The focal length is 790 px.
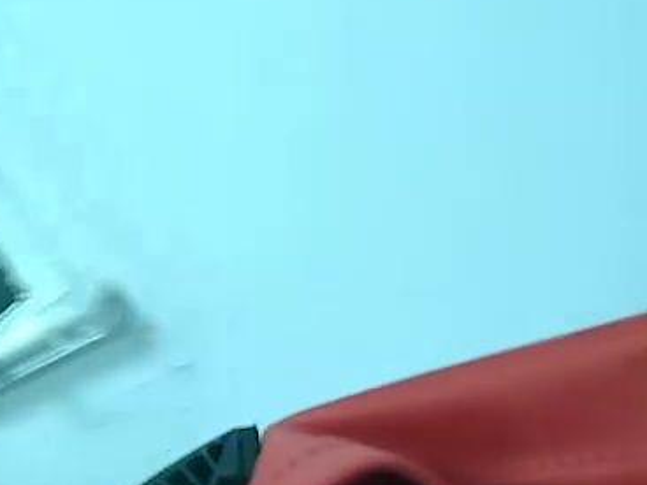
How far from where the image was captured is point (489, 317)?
1.792 feet

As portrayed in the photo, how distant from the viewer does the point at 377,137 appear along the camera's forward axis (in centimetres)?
51.8

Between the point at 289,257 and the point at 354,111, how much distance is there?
11.5 centimetres

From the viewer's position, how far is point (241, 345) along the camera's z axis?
0.604 m

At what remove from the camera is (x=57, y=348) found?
2.090 feet

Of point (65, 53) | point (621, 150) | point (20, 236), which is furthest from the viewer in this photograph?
point (20, 236)

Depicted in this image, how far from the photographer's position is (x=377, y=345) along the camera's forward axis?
1.898 feet

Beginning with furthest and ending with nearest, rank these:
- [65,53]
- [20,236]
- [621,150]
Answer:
[20,236], [65,53], [621,150]

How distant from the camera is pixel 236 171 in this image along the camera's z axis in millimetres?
545

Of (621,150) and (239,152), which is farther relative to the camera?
(239,152)

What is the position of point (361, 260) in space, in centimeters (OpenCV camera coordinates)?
(2.6, 1.3, 55.4)

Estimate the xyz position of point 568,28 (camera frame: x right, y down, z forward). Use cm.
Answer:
(14.1, -12.2, 47.4)

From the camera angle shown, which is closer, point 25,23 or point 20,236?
point 25,23

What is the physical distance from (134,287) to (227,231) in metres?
0.093

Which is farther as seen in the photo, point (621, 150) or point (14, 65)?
point (14, 65)

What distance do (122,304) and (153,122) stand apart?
0.494 feet

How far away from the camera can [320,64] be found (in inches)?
19.96

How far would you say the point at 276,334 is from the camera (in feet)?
1.945

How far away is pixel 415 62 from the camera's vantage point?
1.629 feet

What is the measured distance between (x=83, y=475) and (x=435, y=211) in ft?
1.332

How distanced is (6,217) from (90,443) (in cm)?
21.4

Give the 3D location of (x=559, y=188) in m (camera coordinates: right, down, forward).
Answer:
(0.148, -0.033, 0.505)

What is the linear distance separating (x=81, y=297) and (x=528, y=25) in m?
0.374
